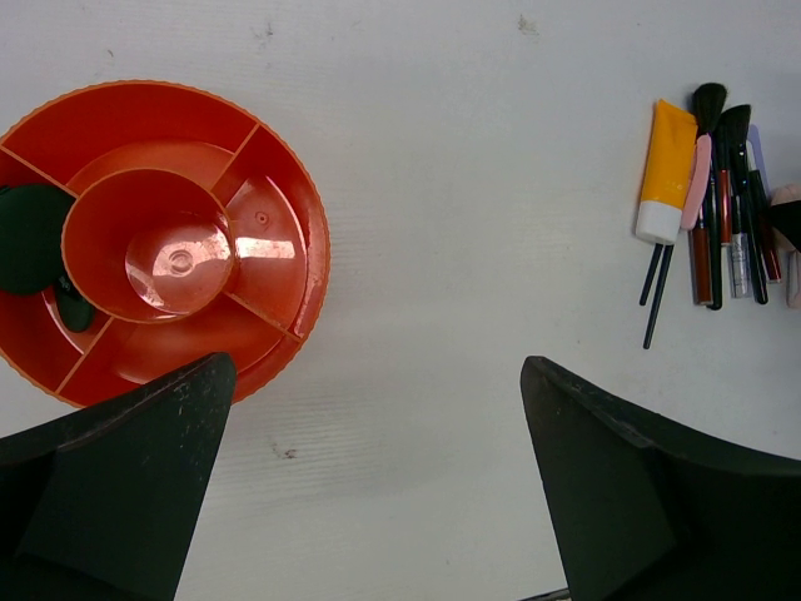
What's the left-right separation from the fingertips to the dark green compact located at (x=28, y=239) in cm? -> left 15.2
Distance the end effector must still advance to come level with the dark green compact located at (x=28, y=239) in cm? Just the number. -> 7.2
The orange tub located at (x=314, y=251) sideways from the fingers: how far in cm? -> left 3.4
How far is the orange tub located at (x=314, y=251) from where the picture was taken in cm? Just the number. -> 23.9
